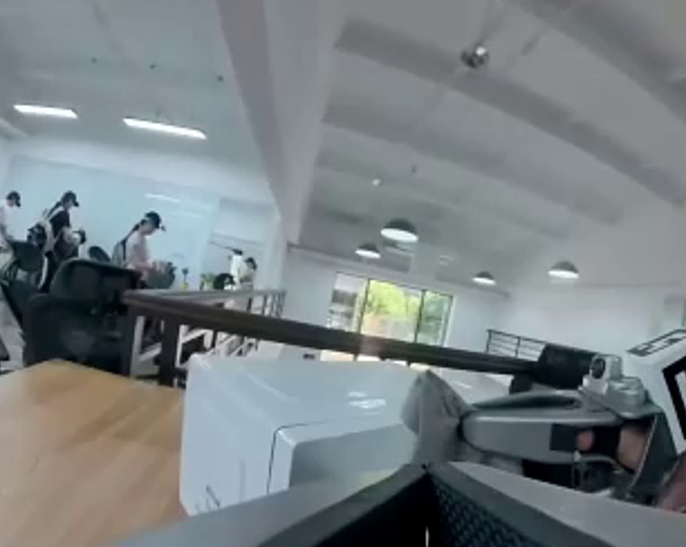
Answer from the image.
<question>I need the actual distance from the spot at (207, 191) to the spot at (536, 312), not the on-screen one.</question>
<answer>Roughly 6.00 m.</answer>
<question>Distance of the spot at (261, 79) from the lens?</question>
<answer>Roughly 1.75 m.</answer>
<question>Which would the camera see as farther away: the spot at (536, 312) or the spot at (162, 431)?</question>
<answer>The spot at (536, 312).</answer>
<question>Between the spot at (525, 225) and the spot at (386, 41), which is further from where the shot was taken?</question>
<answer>The spot at (525, 225).</answer>
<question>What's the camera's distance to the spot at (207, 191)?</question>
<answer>Roughly 5.53 m.</answer>
